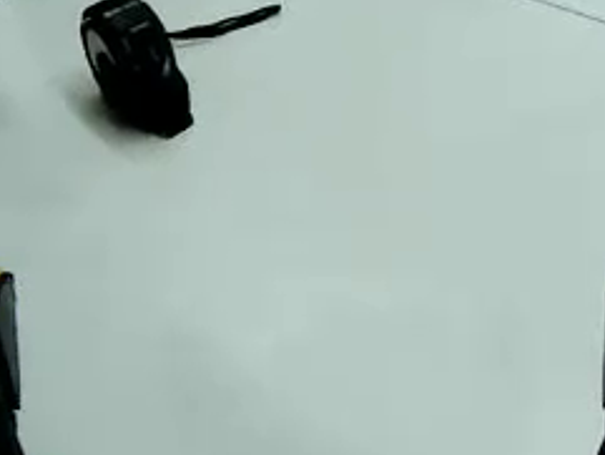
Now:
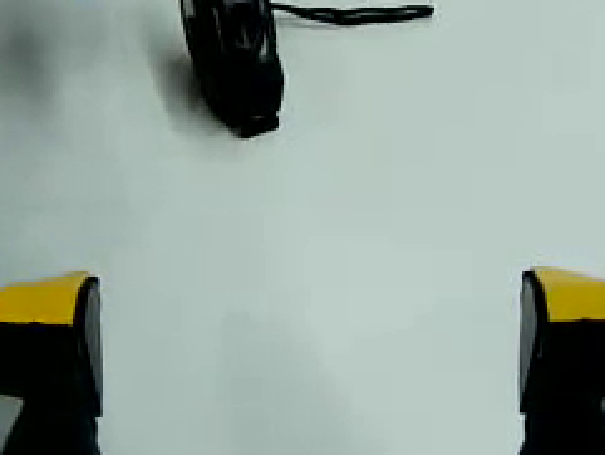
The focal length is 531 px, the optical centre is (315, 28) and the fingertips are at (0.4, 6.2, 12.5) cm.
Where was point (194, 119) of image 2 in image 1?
[122, 136]
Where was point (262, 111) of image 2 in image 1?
[178, 114]
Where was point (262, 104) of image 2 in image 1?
[176, 109]
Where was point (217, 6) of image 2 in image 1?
[125, 36]
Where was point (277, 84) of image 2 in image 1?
[184, 90]
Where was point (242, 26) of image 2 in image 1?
[149, 47]
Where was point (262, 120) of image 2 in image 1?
[180, 121]
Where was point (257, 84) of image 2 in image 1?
[166, 95]
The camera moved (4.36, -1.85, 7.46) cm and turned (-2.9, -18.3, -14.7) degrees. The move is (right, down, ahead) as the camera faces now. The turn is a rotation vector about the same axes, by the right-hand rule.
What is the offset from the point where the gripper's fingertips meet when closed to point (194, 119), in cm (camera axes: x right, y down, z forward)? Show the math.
Same point in image 1: (122, 136)
Lens distortion: too large to triangulate
Depth: about 31.5 cm
Right of the camera: about -7.4 cm
Down from the camera: about 5.6 cm
Offset = (right, down, depth) - fingertips = (-7.4, 5.6, 31.5) - (0.4, 6.2, 12.5) = (-7.8, -0.6, 19.0) cm
Between the fingers? no
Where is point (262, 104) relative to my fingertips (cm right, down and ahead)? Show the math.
Same point in image 1: (176, 109)
Lens distortion: small
Corrected for the turn = (176, 109) rotated by (2.9, 18.3, 14.7) degrees = (335, 64)
Disparity in x = 335 - 262 = 73 px
Pixels from centre = 335 - 315 = 20 px
Depth = (focal length * move right - pixels from centre * move ahead) / disparity = (531 * 4.36 - 20 * 7.46) / 73 = (2315.16 - 149.2) / 73 = 2165.96 / 73 = 29.7 cm
Right of the camera = (x - centre x) * depth / focal length = (262 - 315) * 29.7 / 531 = -3.0 cm
Down from the camera = (y - centre y) * depth / focal length = (104 - 28) * 29.7 / 531 = 4.3 cm
Offset = (right, down, depth) - fingertips = (-3.0, 4.3, 29.7) - (0.4, 6.2, 12.5) = (-3.4, -1.9, 17.2) cm
Between the fingers? no
